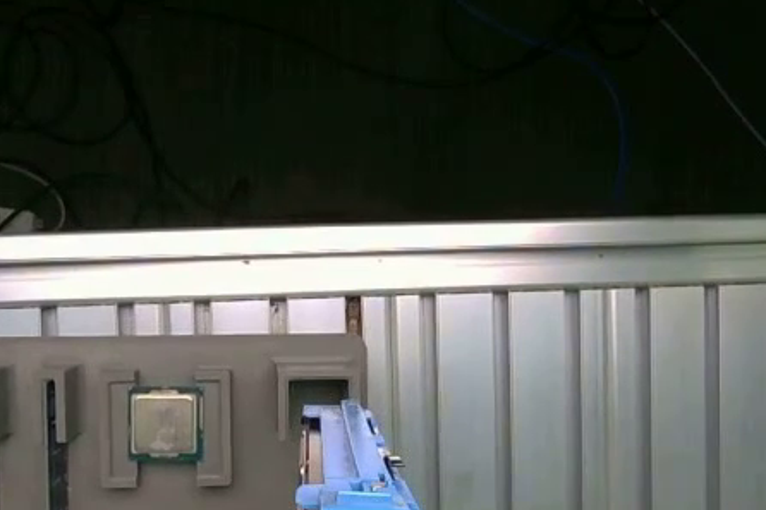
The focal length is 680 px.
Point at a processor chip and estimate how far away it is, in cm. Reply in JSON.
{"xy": [165, 425], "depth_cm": 34.0}
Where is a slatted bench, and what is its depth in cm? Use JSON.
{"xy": [660, 466], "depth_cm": 37.8}
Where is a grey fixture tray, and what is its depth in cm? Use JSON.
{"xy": [26, 387], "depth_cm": 34.3}
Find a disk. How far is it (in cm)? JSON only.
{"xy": [359, 505], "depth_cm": 13.6}
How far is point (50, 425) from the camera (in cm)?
32.8
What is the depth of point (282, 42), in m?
1.183
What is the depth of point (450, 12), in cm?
119.9
